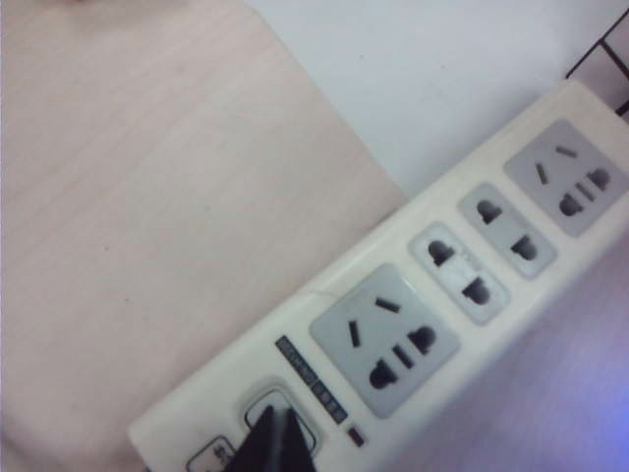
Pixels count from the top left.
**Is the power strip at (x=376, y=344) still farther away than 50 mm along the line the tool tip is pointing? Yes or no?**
No.

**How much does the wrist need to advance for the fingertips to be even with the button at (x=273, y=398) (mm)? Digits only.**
24

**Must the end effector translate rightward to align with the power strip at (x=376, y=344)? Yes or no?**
Yes.

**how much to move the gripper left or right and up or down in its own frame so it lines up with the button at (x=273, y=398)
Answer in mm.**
5 left, then 22 down

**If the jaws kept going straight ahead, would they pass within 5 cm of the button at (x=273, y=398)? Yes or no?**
Yes.

